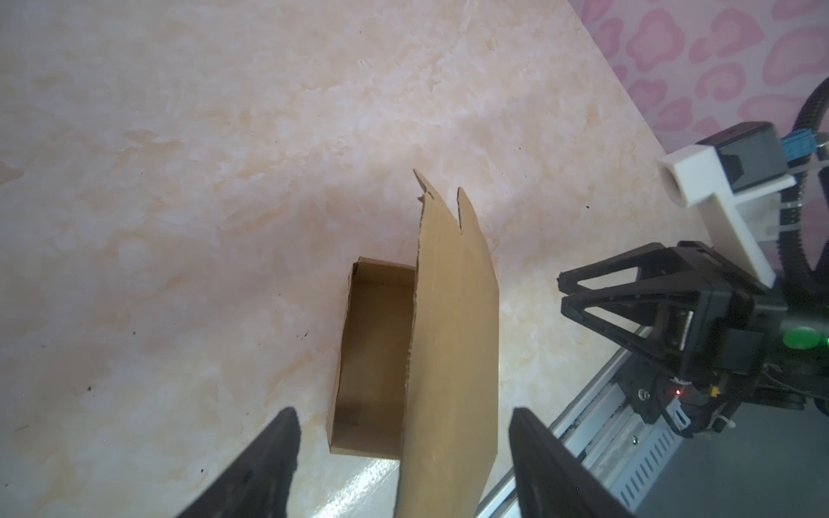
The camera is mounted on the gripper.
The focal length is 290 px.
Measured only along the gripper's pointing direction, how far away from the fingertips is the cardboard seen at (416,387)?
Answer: 1.6 centimeters
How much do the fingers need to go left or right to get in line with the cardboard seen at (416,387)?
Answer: right by 0.4 centimeters
